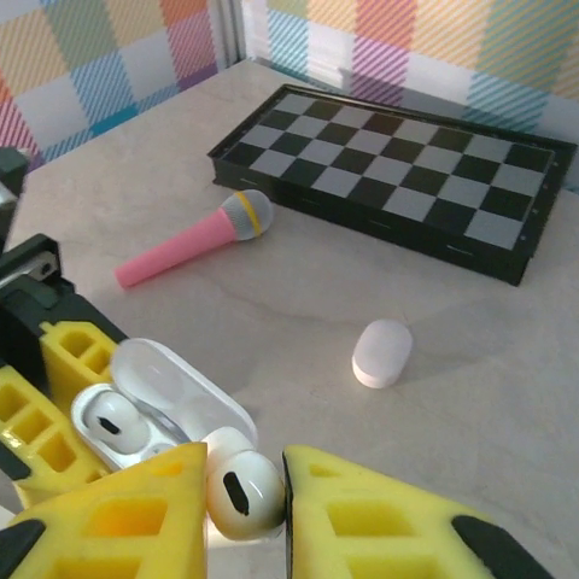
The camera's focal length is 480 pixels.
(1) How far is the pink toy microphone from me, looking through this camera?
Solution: Close to 485 millimetres.
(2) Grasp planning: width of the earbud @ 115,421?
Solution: Something like 15 millimetres.
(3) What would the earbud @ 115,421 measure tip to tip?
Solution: Somewhere around 23 millimetres.
